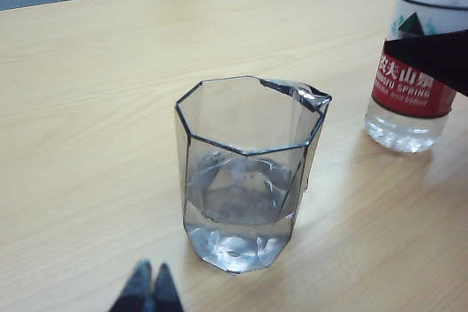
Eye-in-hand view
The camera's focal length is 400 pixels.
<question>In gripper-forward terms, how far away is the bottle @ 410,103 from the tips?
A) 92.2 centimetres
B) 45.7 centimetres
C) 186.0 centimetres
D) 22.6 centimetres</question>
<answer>D) 22.6 centimetres</answer>
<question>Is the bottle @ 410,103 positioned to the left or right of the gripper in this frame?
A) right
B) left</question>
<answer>A) right</answer>
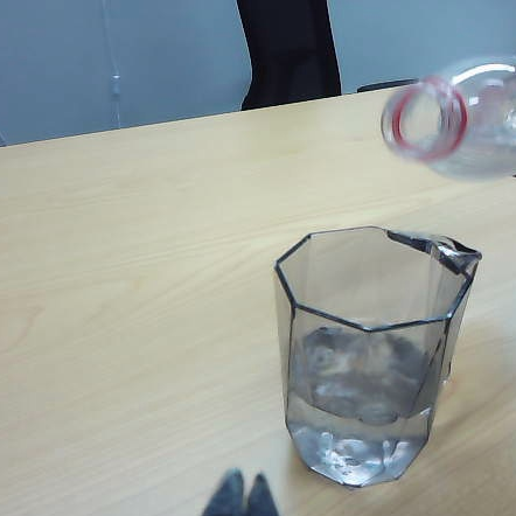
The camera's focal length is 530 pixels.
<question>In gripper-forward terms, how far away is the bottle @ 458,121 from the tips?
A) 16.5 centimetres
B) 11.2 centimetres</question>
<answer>A) 16.5 centimetres</answer>
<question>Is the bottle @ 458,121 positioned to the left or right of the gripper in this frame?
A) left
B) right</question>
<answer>B) right</answer>
